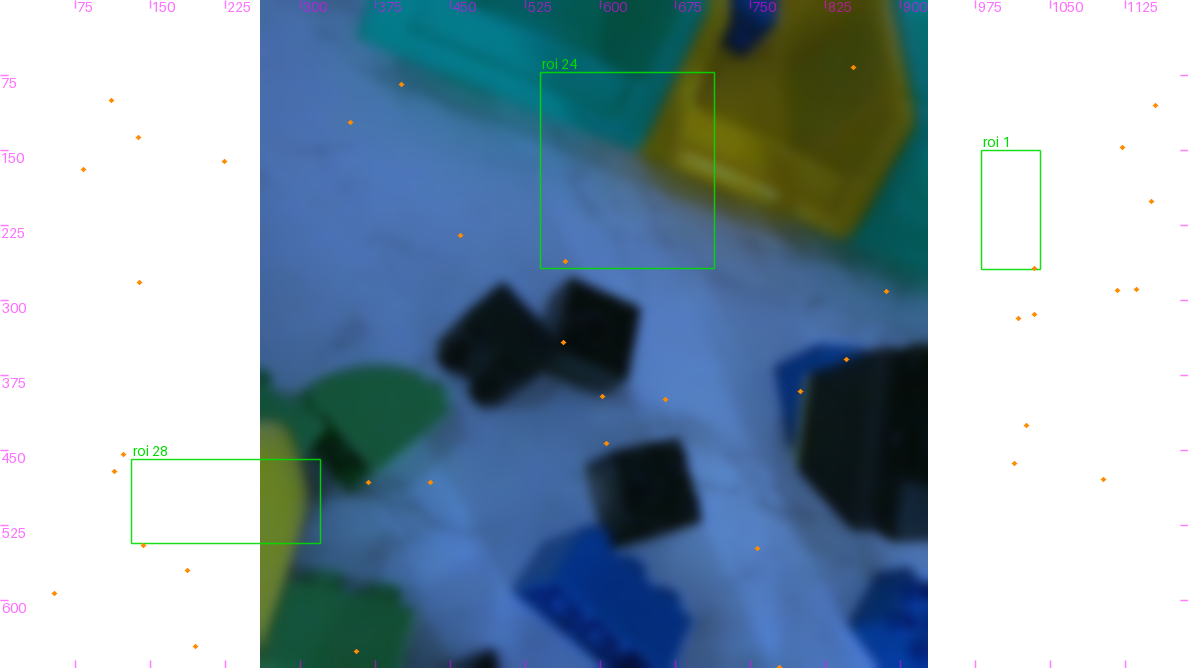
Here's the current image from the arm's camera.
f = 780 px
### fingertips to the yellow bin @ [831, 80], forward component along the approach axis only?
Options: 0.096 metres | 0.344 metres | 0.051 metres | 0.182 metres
0.344 metres

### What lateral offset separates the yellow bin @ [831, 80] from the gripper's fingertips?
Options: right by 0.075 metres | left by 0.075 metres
right by 0.075 metres

